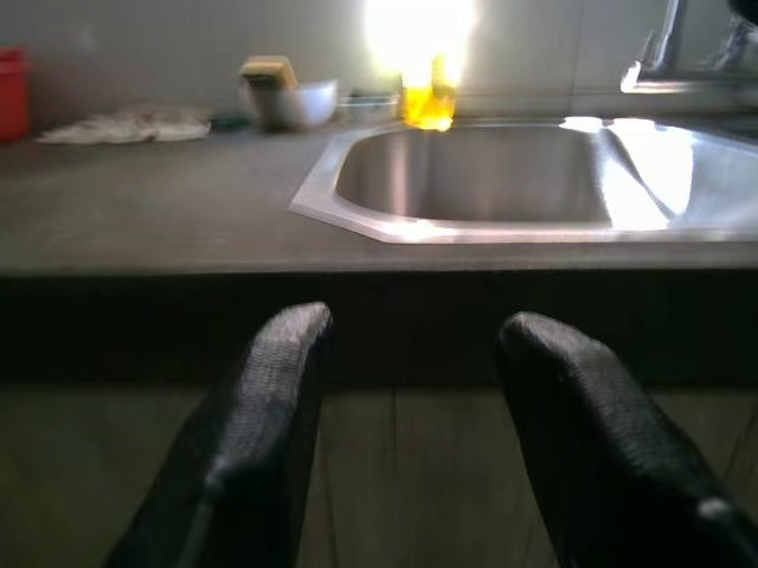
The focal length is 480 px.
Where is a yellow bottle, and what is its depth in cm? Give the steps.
Position in the image: (428, 95)
Opposite edges: (428, 68), (428, 129)
Apparent span = 129 - 68 = 61 px
Physical span ≈ 8.4 cm
Distance = focal length × physical span / apparent span = 480 × 8.4 / 61 = 66.1 cm
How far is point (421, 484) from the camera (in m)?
0.351
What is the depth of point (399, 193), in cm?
69.9
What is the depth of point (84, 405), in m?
0.306
